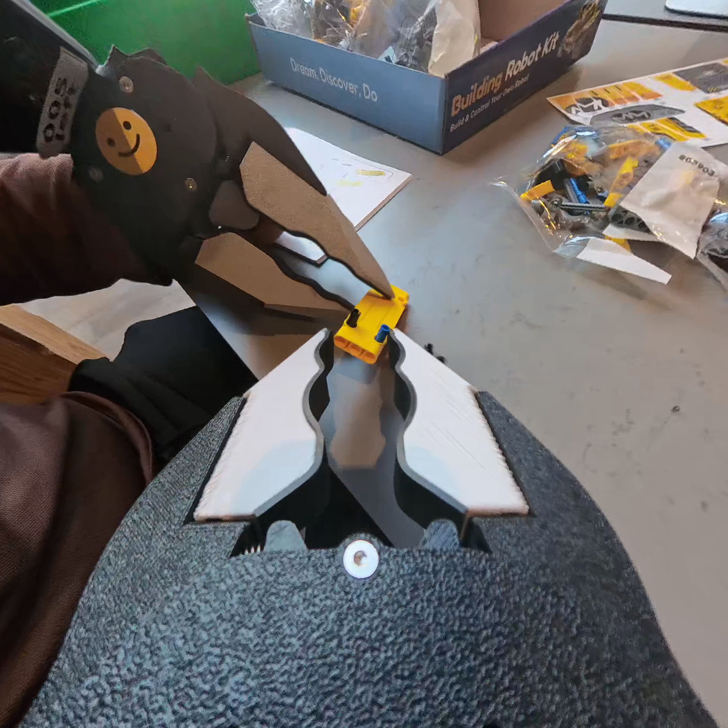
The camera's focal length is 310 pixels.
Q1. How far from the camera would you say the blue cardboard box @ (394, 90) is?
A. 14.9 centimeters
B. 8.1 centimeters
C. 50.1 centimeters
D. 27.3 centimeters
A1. D

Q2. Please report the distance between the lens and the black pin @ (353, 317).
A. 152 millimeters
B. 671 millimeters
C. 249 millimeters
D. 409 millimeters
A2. A

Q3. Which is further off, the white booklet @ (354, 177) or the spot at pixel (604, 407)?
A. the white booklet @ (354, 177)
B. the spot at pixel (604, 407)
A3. A

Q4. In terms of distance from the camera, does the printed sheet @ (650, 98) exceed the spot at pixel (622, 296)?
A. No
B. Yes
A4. B

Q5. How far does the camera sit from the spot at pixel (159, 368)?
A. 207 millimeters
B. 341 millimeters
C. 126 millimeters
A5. B

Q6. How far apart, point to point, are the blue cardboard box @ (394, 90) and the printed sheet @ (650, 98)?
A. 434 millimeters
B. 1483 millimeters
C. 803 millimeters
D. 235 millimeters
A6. D

